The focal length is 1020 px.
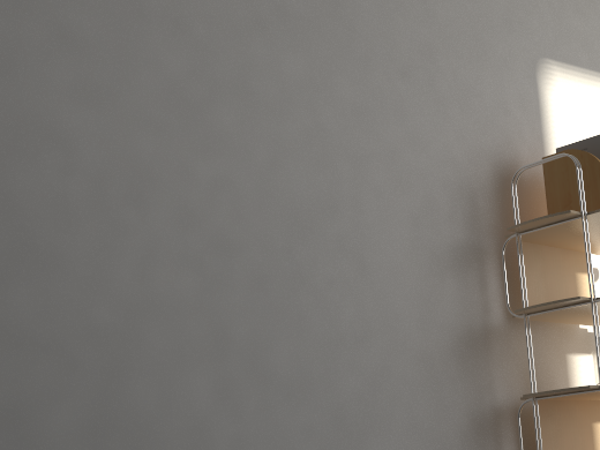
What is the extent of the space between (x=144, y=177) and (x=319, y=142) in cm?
57

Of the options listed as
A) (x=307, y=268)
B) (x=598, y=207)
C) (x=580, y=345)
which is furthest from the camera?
(x=580, y=345)

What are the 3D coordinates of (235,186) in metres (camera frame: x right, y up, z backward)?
(-0.15, 0.09, -2.53)

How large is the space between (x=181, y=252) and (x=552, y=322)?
143cm

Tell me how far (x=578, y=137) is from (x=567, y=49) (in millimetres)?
338

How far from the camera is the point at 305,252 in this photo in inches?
104

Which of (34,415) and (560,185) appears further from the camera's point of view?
(560,185)

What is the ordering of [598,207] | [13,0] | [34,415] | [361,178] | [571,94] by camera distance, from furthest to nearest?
[571,94]
[598,207]
[361,178]
[13,0]
[34,415]

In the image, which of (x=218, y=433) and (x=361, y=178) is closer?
(x=218, y=433)

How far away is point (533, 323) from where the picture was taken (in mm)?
3205

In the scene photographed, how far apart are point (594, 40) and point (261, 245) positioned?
194cm

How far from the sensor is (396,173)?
293cm

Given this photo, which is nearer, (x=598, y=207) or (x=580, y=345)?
(x=598, y=207)

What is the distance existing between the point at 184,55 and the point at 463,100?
41.3 inches

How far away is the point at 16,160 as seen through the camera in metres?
2.17

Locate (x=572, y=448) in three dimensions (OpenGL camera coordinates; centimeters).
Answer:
(85, -69, -308)

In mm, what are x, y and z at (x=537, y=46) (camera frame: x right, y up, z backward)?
(830, 625, -3573)

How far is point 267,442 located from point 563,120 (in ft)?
5.85

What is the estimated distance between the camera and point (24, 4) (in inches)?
89.6

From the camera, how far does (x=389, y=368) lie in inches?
108

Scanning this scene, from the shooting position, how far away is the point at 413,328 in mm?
2831

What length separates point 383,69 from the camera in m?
3.00

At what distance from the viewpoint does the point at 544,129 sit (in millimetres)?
3489
